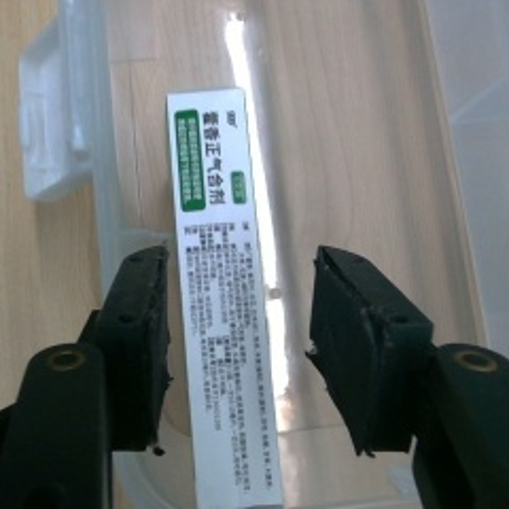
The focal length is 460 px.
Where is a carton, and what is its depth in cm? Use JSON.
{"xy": [221, 297], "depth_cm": 15.0}
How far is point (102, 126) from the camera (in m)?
0.160
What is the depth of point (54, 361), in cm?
6.9
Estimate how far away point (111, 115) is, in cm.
16.4
